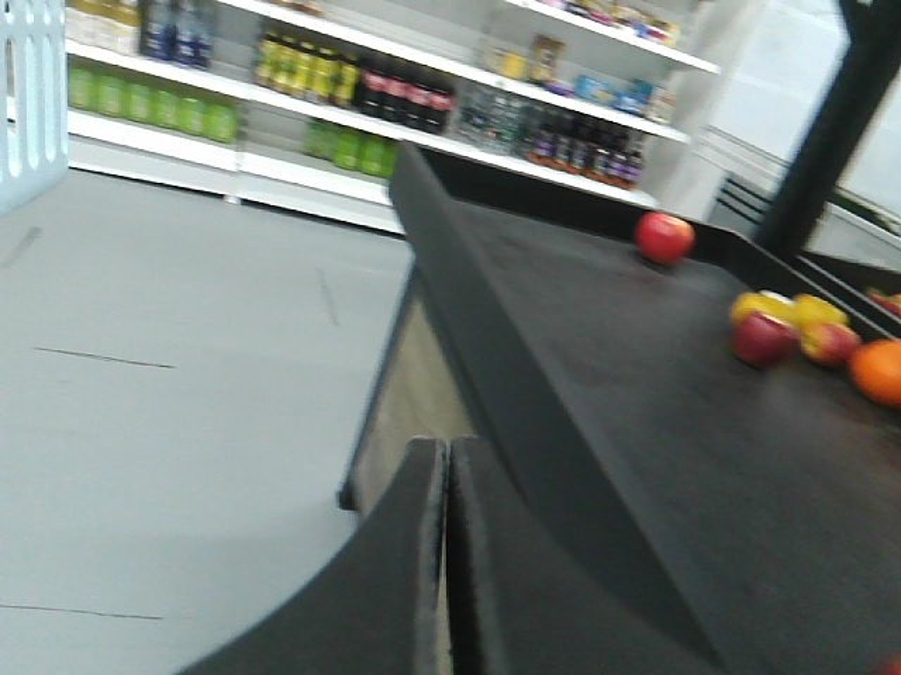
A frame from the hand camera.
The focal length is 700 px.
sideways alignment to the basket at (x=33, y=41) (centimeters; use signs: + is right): -22
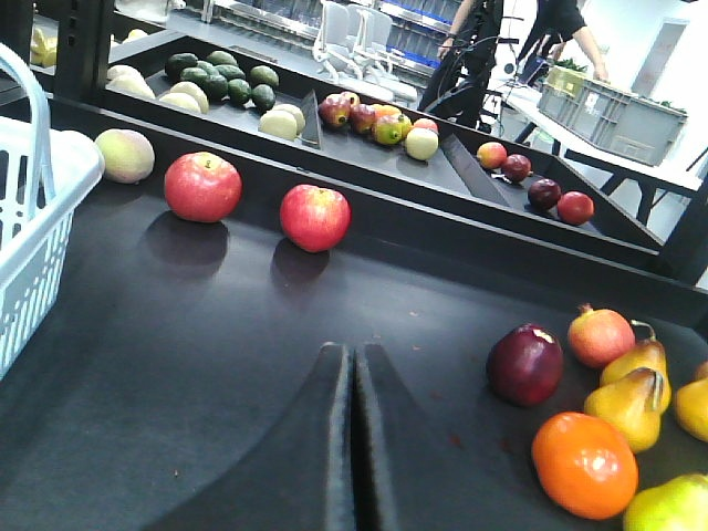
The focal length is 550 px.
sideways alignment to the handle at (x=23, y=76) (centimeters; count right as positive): -18
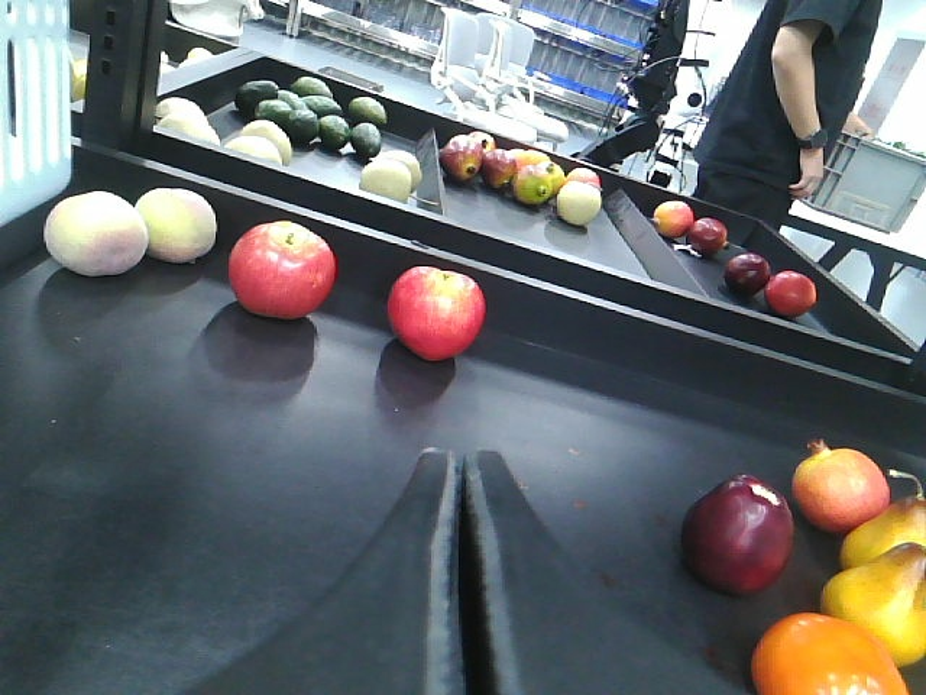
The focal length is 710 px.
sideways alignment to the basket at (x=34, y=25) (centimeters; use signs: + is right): -25
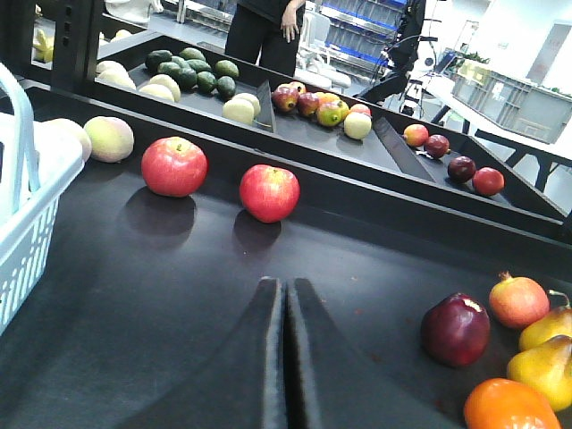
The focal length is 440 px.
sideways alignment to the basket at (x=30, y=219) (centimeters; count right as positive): -18
